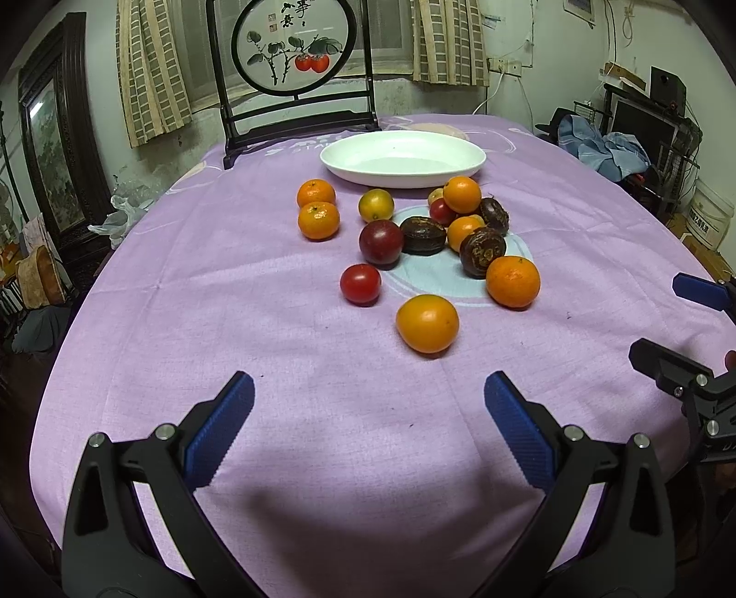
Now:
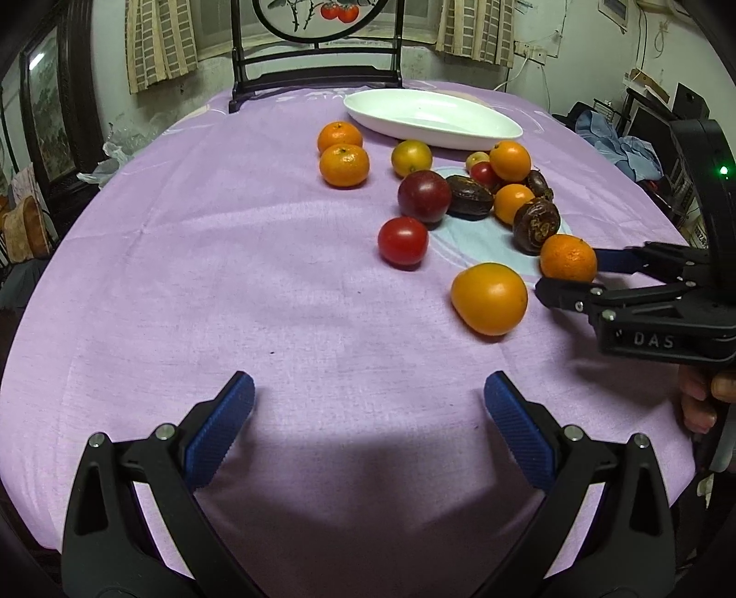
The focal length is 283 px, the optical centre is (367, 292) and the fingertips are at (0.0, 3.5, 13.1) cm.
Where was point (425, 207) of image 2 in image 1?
[379, 252]
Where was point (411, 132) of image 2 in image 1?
[378, 180]
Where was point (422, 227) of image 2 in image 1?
[374, 270]
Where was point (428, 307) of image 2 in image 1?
[380, 334]
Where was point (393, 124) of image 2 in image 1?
[363, 175]
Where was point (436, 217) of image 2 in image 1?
[390, 259]
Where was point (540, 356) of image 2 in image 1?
[478, 367]
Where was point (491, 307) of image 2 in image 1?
[422, 330]
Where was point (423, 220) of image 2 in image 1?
[379, 263]
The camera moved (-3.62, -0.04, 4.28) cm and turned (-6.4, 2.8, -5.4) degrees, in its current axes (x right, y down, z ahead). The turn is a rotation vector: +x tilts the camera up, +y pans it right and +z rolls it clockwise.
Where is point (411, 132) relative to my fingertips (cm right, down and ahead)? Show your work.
Match in image 1: (378, 180)
Lens distortion: too large to triangulate
Depth by eye ~ 26.4 cm
Right of the camera ~ 4.6 cm
Down from the camera ~ -16.9 cm
From the fingertips = (right, down, depth) - fingertips = (4.6, -16.9, 26.4) - (0.0, 3.5, 13.1) = (4.6, -20.4, 13.3) cm
Would closing now pinch that exact spot? no
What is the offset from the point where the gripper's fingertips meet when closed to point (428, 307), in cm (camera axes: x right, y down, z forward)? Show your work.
Match in image 1: (380, 334)
Lens distortion: small
With the camera's turn undone = (380, 334) rotated by (6.4, -2.8, 5.4) degrees = (364, 302)
Shift in x = 364 - 428 = -64 px
Pixels from centre = 364 - 367 = -3 px
Depth = (focal length * move right - pixels from centre * move ahead) / shift = (283 * (-3.62) - (-3) * 4.28) / (-64) = (-1024.46 - (-12.84)) / (-64) = -1011.62 / (-64) = 15.8 cm
Right of the camera = (x - centre x) * depth / focal length = (428 - 367) * 15.8 / 283 = 3.4 cm
Down from the camera = (y - centre y) * depth / focal length = (307 - 292) * 15.8 / 283 = 0.8 cm
From the fingertips = (right, down, depth) - fingertips = (3.4, 0.8, 15.8) - (0.0, 3.5, 13.1) = (3.4, -2.7, 2.7) cm
Would closing now pinch that exact spot? no
